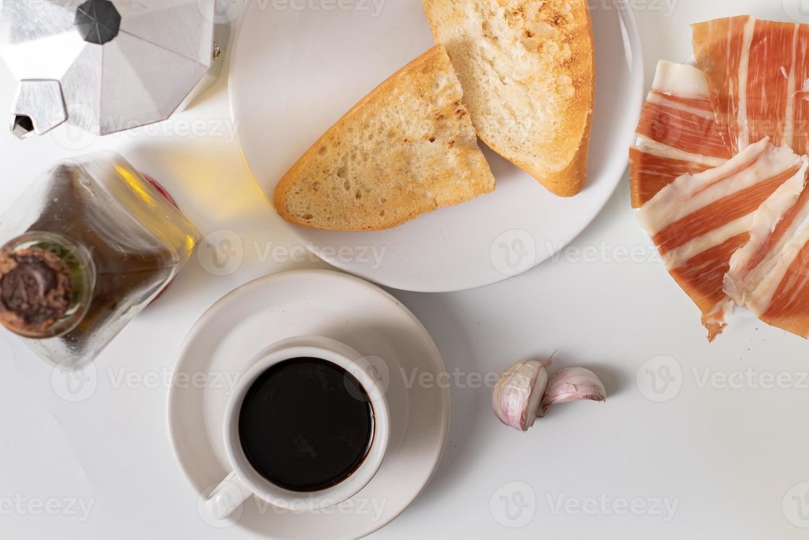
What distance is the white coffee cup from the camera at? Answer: about 32.4 centimeters
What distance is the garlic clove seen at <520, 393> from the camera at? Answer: about 36.3 centimeters
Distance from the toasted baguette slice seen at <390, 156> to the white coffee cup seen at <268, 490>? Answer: about 14.5 centimeters
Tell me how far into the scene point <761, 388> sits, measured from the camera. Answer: about 38.9 centimeters
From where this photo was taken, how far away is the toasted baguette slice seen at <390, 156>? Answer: about 35.2 centimeters
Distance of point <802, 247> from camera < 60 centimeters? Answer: yep
